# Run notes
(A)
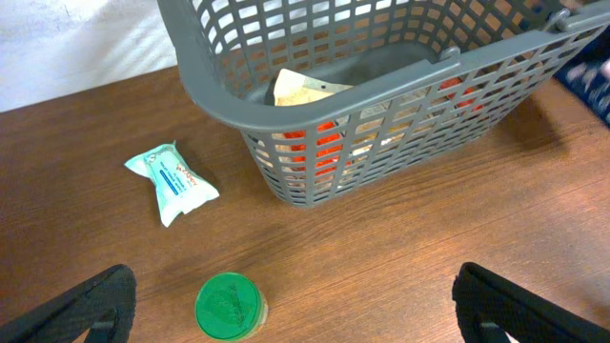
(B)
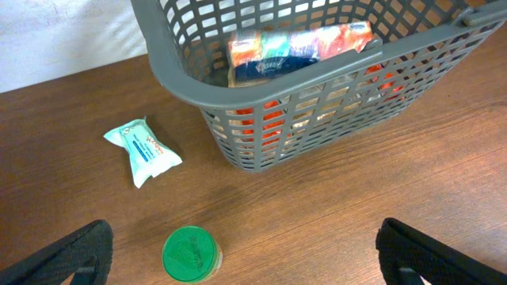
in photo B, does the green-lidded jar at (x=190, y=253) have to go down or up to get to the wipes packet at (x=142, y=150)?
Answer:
up
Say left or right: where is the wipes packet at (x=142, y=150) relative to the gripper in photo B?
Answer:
left
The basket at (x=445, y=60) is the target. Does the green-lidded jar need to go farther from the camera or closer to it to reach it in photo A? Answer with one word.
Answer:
closer
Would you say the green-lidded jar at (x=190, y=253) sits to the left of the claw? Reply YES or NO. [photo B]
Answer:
YES.
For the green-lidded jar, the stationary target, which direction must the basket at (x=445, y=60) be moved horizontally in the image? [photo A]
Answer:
left
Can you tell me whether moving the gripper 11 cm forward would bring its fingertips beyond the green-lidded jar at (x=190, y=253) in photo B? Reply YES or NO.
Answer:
NO.
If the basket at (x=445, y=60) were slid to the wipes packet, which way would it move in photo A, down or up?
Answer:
down
